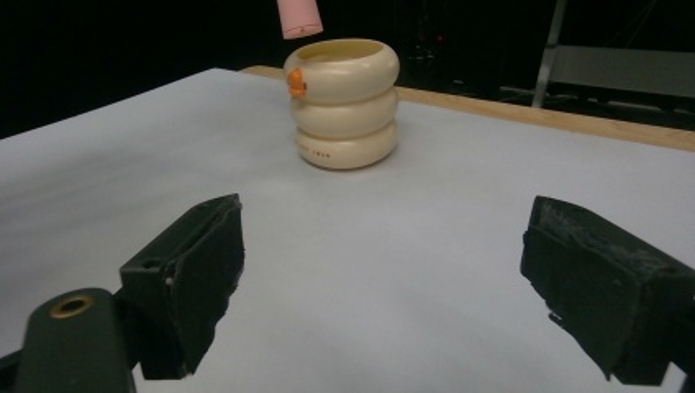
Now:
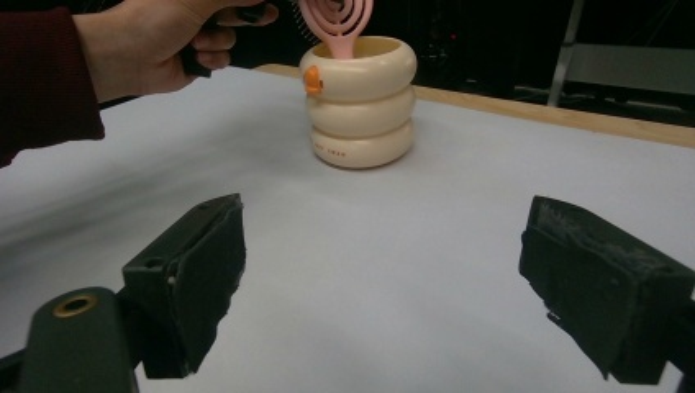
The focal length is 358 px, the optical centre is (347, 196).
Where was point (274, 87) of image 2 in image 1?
[260, 89]
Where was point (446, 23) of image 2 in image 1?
[433, 25]
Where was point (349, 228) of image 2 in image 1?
[334, 228]
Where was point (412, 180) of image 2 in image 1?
[396, 181]
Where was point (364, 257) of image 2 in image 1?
[348, 257]
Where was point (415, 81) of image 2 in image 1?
[398, 82]
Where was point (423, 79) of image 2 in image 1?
[409, 80]
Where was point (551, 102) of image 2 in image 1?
[536, 102]
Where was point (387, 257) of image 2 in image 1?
[371, 257]
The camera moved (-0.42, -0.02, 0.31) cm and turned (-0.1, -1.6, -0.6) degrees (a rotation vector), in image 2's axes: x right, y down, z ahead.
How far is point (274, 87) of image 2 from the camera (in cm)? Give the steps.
In image 1: (260, 89)
Lens distortion: small
With the camera's turn undone = (260, 89) rotated by (0.1, 1.6, 0.6) degrees = (272, 88)
Shift in x = 272 − 274 = -2 px, too small to triangulate
Depth by eye ≈ 54.7 cm
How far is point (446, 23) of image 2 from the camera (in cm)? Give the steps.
In image 1: (433, 25)
Lens distortion: small
With the camera's turn undone = (433, 25) rotated by (0.1, 1.6, 0.6) degrees = (446, 24)
Shift in y = 24 − 23 = 1 px, too small to triangulate
Depth by eye ≈ 175.9 cm
